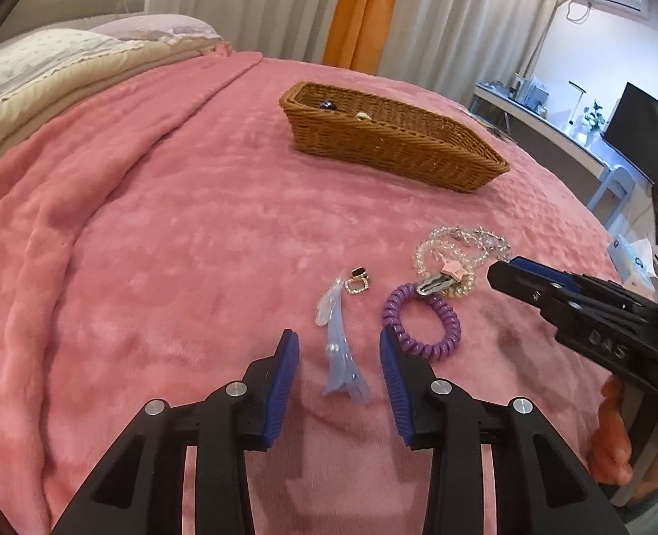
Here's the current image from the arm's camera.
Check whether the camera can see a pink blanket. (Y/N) Y
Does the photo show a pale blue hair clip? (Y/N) Y
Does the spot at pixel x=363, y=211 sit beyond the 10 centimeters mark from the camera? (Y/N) Y
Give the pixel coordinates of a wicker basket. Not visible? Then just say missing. x=399, y=149
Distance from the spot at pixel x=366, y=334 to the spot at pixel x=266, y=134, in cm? approx 28.8 centimeters
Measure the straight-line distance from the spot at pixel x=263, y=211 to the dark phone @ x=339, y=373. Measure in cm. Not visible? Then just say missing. missing
